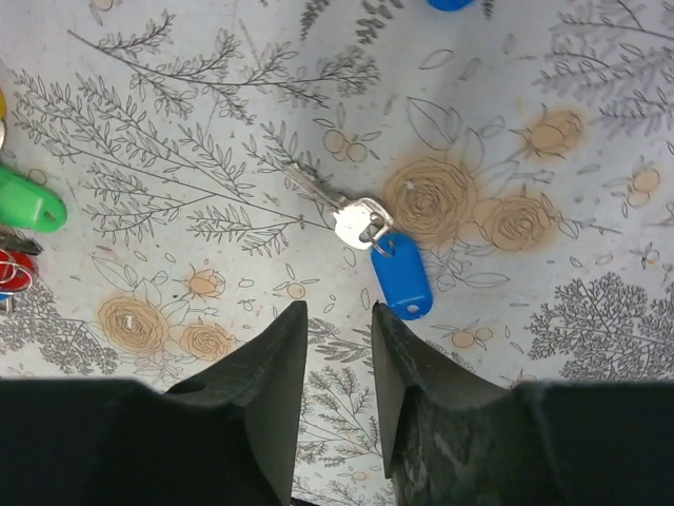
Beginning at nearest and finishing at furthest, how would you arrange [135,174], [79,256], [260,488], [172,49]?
[260,488]
[172,49]
[135,174]
[79,256]

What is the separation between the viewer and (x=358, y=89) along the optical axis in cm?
16.0

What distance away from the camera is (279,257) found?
0.20 m

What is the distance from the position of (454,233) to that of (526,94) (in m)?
0.06

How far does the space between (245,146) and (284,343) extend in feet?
0.34

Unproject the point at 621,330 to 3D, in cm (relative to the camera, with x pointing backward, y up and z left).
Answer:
(-20.2, -3.6, -13.9)

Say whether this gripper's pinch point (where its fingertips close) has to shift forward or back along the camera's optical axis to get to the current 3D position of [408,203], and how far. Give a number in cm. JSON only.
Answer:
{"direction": "forward", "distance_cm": 3.1}

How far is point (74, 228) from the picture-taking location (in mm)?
201

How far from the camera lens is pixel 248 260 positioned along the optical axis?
0.661ft

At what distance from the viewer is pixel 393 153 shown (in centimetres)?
17.1

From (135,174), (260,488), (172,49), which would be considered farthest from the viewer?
(135,174)

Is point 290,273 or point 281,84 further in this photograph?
point 290,273

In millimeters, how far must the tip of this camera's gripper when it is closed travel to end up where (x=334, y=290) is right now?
56

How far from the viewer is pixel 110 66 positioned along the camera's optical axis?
0.16 meters

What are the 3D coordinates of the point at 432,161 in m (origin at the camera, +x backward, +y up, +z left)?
(-0.171, 0.040, -0.038)

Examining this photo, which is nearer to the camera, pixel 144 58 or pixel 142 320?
pixel 144 58

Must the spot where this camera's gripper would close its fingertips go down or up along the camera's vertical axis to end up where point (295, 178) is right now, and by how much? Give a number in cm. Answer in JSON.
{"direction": "up", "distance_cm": 5.3}

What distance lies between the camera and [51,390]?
0.03 m

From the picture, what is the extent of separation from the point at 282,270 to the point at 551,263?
0.13m

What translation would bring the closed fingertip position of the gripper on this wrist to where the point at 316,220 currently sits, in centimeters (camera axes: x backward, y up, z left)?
(-3.9, 3.5, 1.0)

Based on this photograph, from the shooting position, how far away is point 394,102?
162 millimetres

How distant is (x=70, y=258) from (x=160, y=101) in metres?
0.10

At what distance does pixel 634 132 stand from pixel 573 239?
0.05 meters

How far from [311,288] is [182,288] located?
0.07m

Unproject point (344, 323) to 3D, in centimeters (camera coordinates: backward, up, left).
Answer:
(-21.4, -3.4, -0.2)

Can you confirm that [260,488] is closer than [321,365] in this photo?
Yes

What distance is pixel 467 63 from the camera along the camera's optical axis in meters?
0.15
